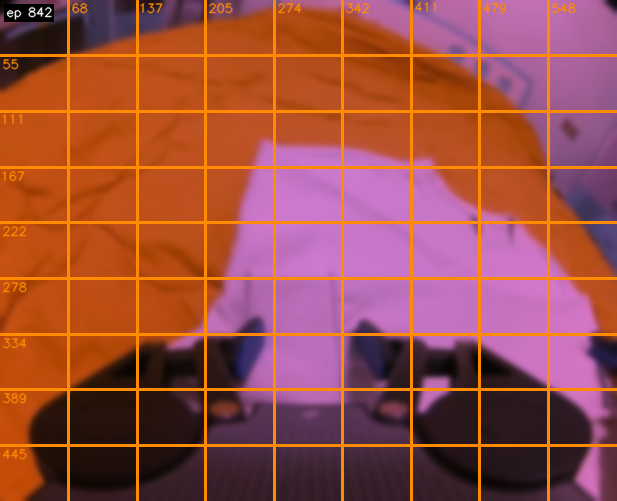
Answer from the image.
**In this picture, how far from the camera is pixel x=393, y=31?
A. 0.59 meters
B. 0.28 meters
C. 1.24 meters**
C.

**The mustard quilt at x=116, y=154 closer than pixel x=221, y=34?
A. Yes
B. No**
A.

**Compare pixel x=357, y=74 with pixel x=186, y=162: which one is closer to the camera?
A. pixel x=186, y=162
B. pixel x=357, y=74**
A.

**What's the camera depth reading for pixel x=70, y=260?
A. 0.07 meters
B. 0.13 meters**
B.

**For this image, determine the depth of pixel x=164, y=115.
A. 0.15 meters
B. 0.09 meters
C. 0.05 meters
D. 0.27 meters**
D.

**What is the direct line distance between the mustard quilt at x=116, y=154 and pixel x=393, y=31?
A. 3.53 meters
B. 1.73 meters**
B.

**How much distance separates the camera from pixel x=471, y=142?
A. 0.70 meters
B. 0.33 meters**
A.

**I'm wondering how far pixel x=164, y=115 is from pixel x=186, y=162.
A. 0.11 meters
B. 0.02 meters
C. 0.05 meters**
A.

